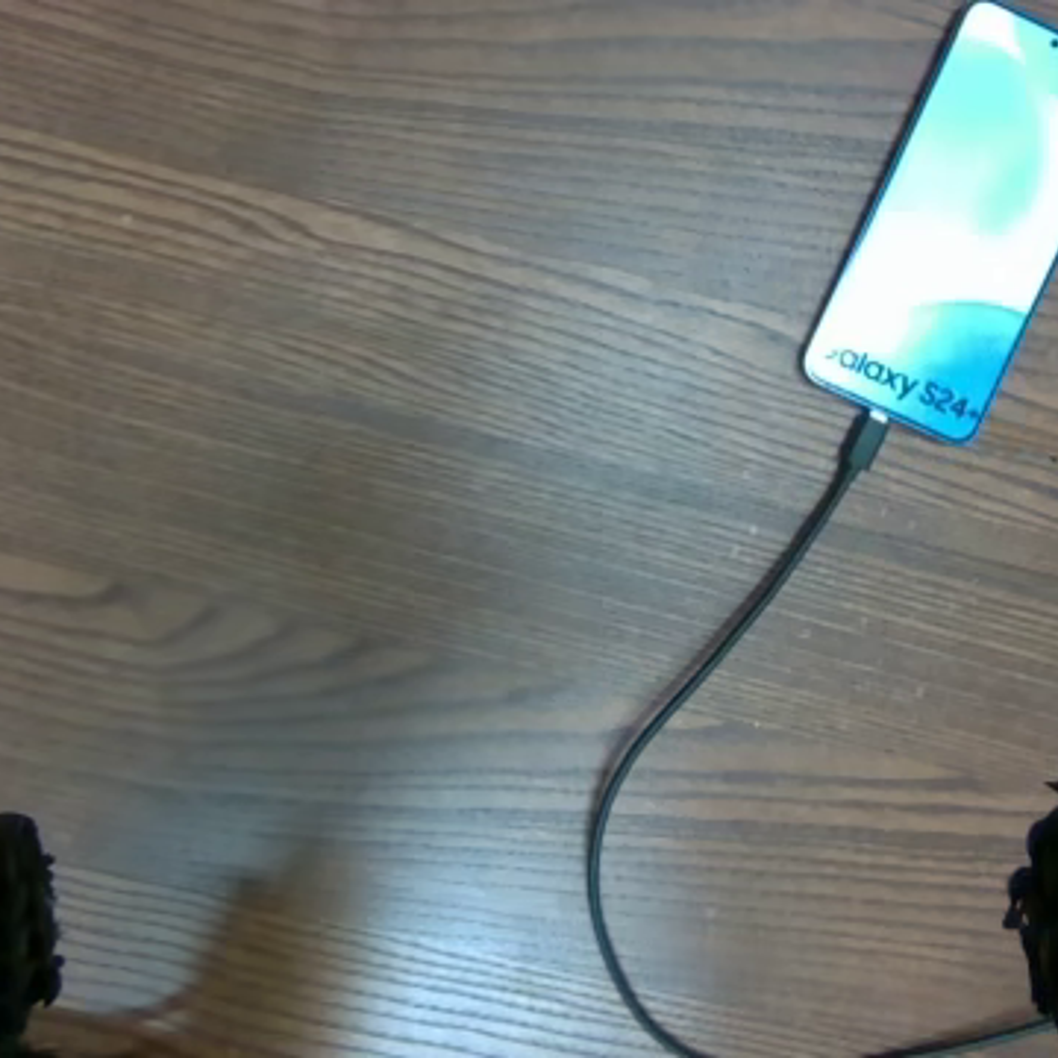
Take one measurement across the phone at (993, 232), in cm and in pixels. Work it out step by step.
True size: about 7.4 cm
Edges: (884, 182), (1055, 261)
Apparent size = sqrt((1055 - 884)^2 + (261 - 182)^2) = 188 px
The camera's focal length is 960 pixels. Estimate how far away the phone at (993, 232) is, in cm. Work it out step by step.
Depth = focal length * true size / apparent size = 960 * 7.4 / 188 = 37.8 cm
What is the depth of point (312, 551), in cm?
37.9
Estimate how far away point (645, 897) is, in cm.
39.8
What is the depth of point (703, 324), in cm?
37.4
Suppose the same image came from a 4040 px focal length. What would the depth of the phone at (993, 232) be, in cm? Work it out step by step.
Depth = focal length * true size / apparent size = 4040 * 7.4 / 188 = 159.0 cm
